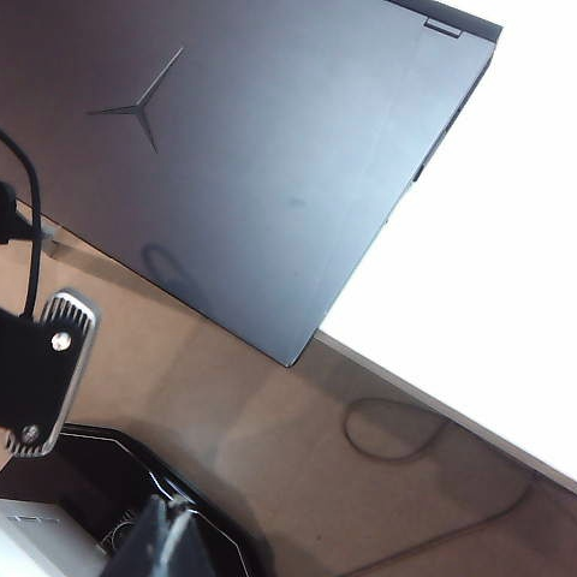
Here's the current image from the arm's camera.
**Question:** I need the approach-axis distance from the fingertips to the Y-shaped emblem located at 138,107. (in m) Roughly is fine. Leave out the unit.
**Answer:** 0.31

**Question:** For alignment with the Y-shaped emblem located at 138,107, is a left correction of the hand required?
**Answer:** Yes.

